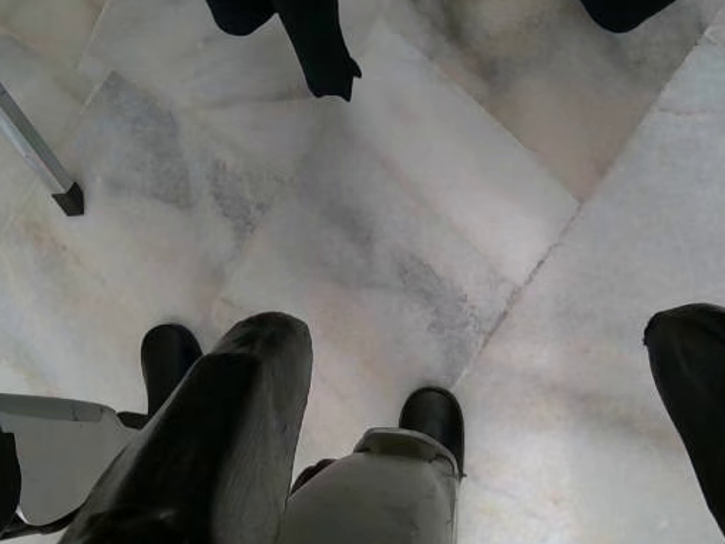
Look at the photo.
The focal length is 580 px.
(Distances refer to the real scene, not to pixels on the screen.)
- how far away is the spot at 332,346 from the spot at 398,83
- 309 mm
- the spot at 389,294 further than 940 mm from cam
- No
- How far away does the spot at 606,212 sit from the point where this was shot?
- 614 mm
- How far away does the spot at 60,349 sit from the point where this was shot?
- 702 mm
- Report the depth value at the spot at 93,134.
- 715 mm
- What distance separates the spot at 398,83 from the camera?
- 661 mm
